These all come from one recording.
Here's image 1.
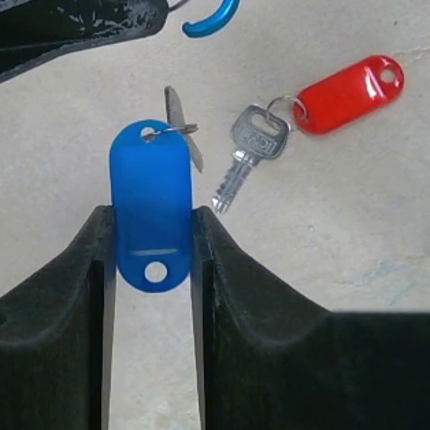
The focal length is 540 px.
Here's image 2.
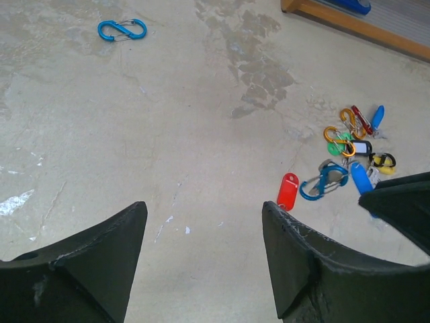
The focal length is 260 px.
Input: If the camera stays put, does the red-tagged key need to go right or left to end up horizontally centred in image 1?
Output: left
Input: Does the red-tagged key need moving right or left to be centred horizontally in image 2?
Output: left
